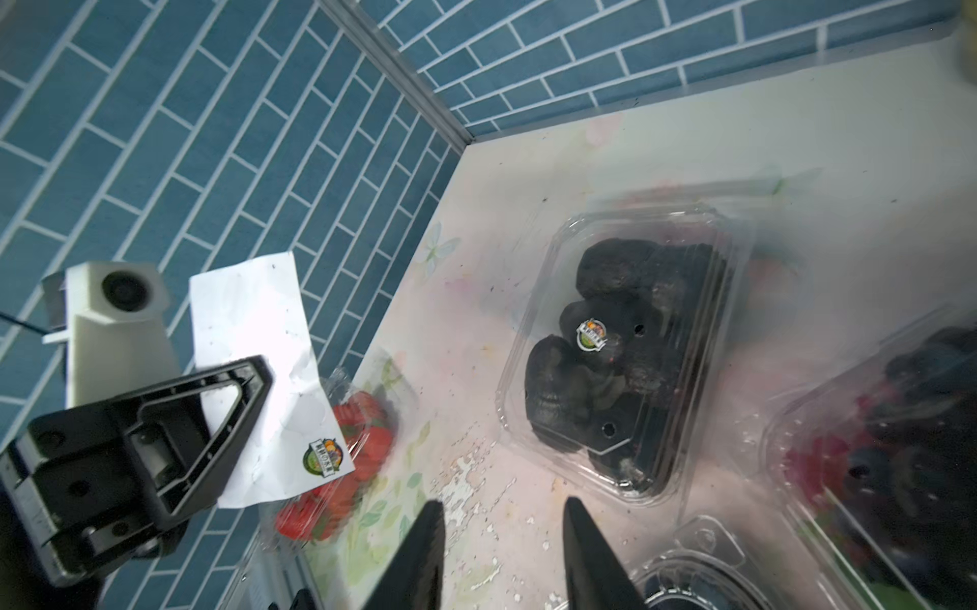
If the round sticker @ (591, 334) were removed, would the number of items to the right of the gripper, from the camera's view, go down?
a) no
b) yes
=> b
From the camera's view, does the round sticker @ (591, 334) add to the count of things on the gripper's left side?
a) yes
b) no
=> b
